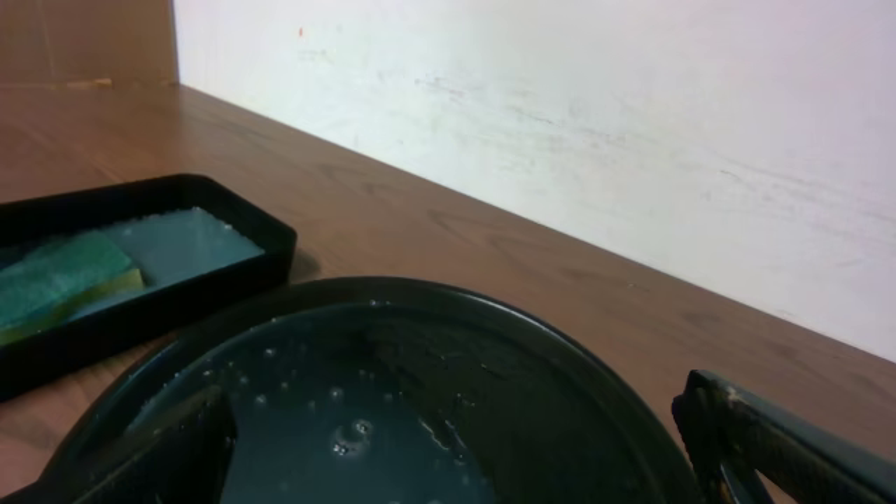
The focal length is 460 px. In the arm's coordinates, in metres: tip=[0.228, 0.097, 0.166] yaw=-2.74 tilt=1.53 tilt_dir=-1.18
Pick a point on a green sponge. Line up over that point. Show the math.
Green sponge: pixel (76, 270)
Where the gripper would land: below the image
Offset right in the image ~ -0.256 m
Offset up in the image ~ 0.222 m
Image right, in the arm's axes = (cos(yaw), sin(yaw)) = (cos(-2.74), sin(-2.74)) = (-0.920, -0.391)
Image up, in the arm's axes = (-sin(yaw), cos(yaw)) = (0.391, -0.920)
Move = offset right * image right + offset up * image up = -0.256 * (-0.920, -0.391) + 0.222 * (0.391, -0.920) = (0.322, -0.104) m
Goal = tip + move = (0.228, 0.097) + (0.322, -0.104) = (0.550, -0.007) m
Distance to move = sqrt(0.322**2 + (-0.104)**2) = 0.338 m
Lined up to begin with (within 0.02 m)? 0.338 >= 0.02, so no
